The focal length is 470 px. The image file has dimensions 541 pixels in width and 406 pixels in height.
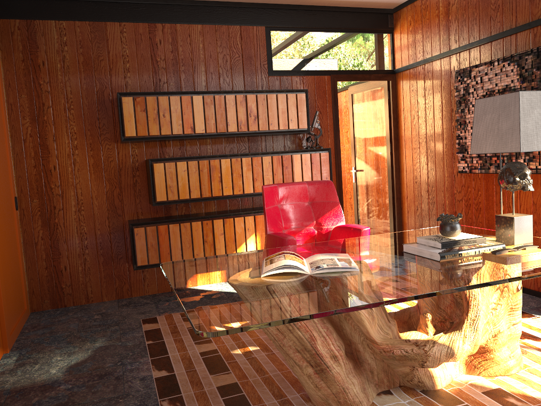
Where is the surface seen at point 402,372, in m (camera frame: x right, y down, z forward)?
(0.61, 0.78, 2.18)

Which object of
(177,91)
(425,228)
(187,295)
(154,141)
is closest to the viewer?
(187,295)

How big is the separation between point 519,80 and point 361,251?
198 centimetres

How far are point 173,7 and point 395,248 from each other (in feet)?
9.78

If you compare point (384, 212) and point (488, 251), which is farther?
point (384, 212)

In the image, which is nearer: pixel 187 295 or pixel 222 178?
pixel 187 295

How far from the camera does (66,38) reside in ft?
12.7

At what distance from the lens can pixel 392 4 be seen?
15.3 feet

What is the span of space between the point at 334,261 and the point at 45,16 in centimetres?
323

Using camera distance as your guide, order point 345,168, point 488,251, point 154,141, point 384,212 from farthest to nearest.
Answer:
point 345,168 → point 384,212 → point 154,141 → point 488,251

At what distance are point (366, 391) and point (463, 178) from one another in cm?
255

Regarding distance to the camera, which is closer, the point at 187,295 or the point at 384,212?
the point at 187,295

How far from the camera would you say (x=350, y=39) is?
15.5 ft

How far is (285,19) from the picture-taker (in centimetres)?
448

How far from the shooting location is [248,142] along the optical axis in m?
4.44

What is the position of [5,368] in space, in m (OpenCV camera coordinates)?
(-1.58, 0.99, 2.81)

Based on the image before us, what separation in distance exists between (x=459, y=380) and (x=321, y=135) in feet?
8.70

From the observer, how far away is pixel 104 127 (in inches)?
158

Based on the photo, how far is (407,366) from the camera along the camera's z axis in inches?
85.2

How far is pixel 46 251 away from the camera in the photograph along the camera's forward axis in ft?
12.9

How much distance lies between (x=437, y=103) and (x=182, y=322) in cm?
295

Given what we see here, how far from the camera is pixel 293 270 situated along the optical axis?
6.63 ft

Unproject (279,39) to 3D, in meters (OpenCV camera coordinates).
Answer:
(0.08, -1.56, 4.50)
